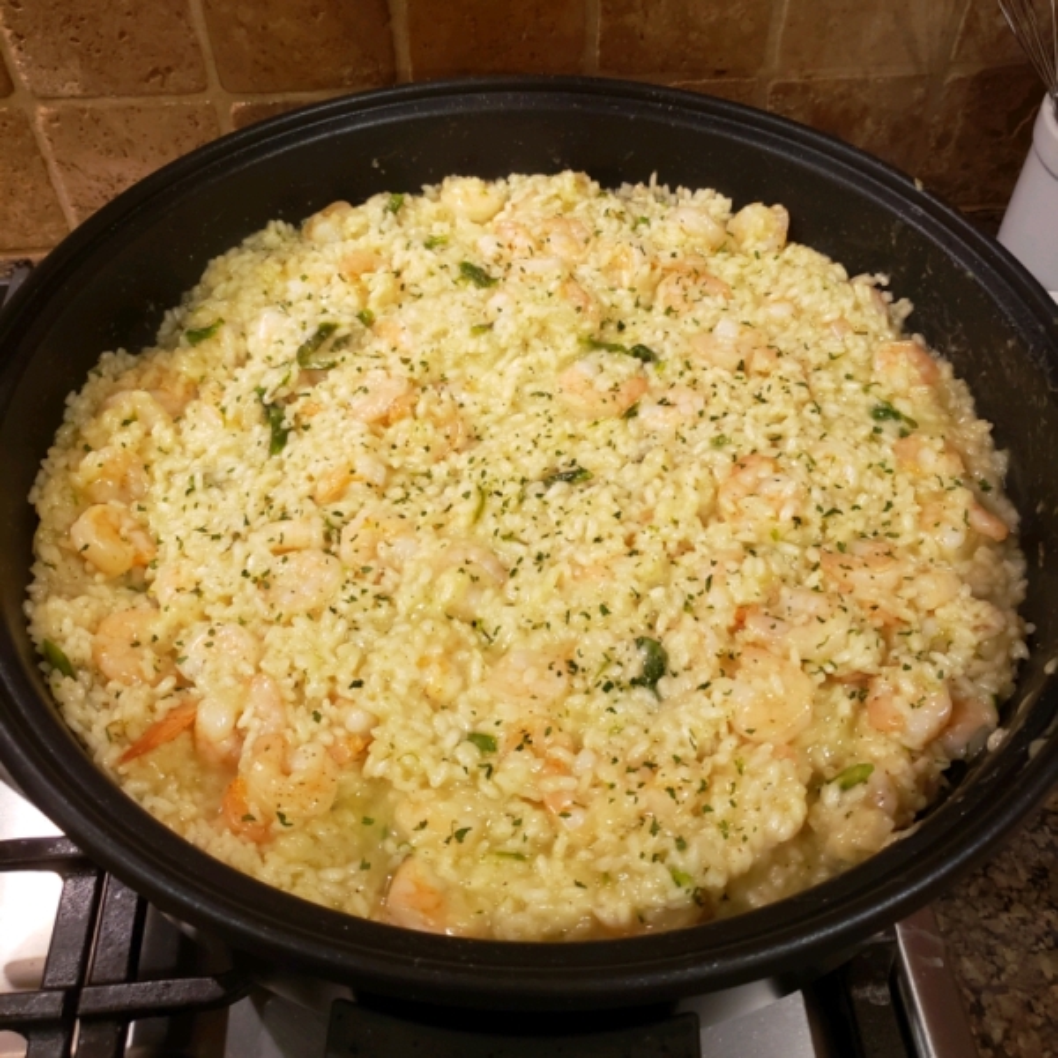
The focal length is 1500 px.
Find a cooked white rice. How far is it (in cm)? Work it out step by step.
Pixel: (528, 561)
Opposite edges: (41, 554), (1021, 568)
Apparent size = sqrt((1021 - 41)^2 + (568 - 554)^2) = 980 px
Physical size: about 33.2 cm
Distance from the camera = focal length * physical size / apparent size = 1500 * 33.2 / 980 = 50.8 cm
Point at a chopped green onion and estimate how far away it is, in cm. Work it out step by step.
Pixel: (625, 350)
Opposite edges: (584, 341), (658, 358)
Apparent size = sqrt((658 - 584)^2 + (358 - 341)^2) = 76 px
Physical size: about 2.9 cm
Distance from the camera = focal length * physical size / apparent size = 1500 * 2.9 / 76 = 57.2 cm
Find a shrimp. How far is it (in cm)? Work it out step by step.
Pixel: (771, 697)
Opposite edges: (753, 648), (785, 741)
Apparent size = sqrt((785 - 753)^2 + (741 - 648)^2) = 98 px
Physical size: about 3.1 cm
Distance from the camera = focal length * physical size / apparent size = 1500 * 3.1 / 98 = 47.4 cm
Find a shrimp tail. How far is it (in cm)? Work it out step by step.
Pixel: (163, 730)
Opposite edges: (119, 762), (196, 706)
Apparent size = sqrt((196 - 119)^2 + (762 - 706)^2) = 95 px
Physical size: about 3.0 cm
Distance from the camera = focal length * physical size / apparent size = 1500 * 3.0 / 95 = 47.4 cm
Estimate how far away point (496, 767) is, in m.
0.467
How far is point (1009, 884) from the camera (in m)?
0.516
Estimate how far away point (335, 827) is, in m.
0.462
